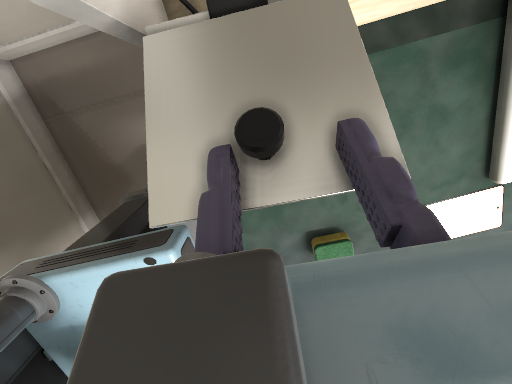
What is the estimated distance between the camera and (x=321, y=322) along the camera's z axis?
4.8 centimetres

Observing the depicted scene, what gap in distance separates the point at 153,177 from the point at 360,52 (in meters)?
0.13

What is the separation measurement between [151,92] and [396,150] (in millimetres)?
139

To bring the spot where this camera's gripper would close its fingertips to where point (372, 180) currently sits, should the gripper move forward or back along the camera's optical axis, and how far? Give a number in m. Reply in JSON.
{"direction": "back", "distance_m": 0.034}

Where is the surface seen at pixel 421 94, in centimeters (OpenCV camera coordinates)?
(20.0, -11.8, 28.8)

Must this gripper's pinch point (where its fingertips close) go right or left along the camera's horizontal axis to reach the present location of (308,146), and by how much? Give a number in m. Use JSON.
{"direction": "right", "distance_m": 0.036}

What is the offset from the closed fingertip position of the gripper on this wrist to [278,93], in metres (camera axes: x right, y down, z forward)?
(0.022, -0.036, 0.014)

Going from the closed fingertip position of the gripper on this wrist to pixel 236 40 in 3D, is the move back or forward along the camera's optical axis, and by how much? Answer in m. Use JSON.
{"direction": "forward", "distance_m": 0.028}

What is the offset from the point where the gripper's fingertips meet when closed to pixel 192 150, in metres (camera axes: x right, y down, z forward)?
(-0.025, -0.005, 0.013)

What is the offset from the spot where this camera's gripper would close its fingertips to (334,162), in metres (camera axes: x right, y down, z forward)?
(0.048, 0.003, 0.000)

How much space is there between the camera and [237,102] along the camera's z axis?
0.13 m

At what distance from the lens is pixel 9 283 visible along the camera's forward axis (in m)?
0.34

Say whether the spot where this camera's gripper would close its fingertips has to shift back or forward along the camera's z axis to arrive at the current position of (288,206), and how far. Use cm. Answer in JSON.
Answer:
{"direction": "forward", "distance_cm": 22.9}

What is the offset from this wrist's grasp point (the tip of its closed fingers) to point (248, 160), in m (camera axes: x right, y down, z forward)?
(0.006, 0.002, 0.007)

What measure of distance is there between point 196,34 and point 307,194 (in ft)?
0.41

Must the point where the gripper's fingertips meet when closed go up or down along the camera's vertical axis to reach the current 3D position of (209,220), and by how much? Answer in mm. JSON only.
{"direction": "down", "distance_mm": 28}

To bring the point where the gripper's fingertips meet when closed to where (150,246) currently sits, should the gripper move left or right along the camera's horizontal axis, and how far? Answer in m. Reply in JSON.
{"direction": "left", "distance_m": 0.144}

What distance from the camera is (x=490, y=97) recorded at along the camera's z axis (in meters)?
0.29

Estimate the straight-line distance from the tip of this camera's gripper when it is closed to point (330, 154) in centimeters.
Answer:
4.7

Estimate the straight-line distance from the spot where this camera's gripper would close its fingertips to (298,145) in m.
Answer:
0.03
